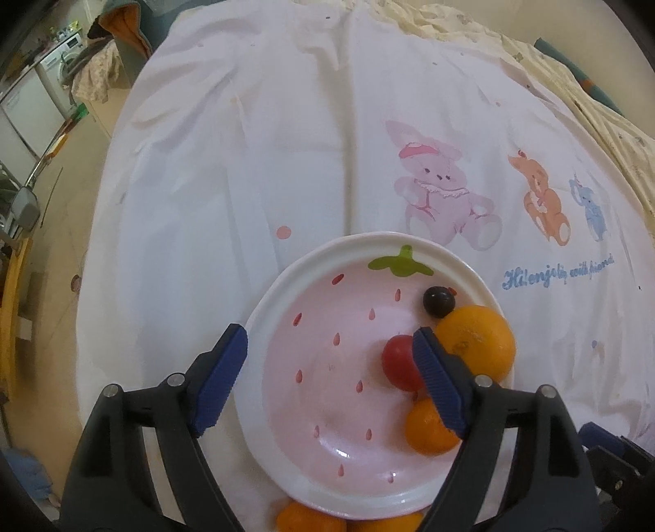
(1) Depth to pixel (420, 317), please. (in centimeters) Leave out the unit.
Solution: 17
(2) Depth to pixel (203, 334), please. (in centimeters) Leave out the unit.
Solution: 14
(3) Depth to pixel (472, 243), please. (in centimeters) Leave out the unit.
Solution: 20
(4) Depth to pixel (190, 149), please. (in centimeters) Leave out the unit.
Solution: 18
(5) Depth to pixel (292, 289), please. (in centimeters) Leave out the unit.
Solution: 15
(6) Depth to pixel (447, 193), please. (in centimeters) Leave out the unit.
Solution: 21
